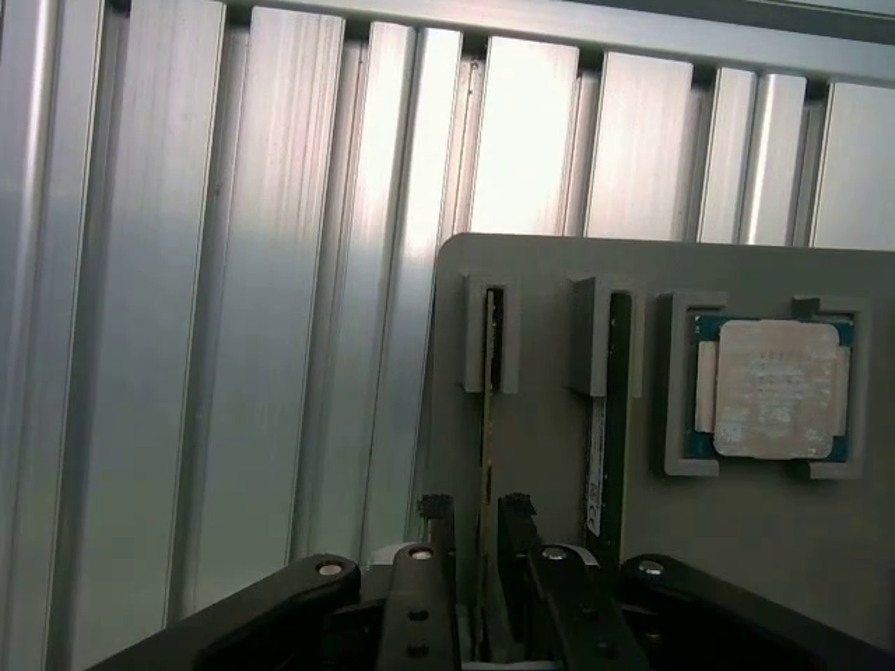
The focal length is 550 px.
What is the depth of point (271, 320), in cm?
18.6
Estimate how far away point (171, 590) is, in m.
0.186
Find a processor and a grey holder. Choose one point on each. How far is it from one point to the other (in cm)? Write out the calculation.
Processor: pixel (772, 387), depth ≈ 17.0 cm
Grey holder: pixel (547, 280), depth ≈ 18.0 cm
Gap across the image ≈ 7.7 cm
Depth gap = 18.0 − 17.0 = 1.0 cm
Total distance = √(gap across the image² + depth gap²) = √(7.7² + 1.0²) = 7.8 cm
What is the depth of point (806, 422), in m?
0.171
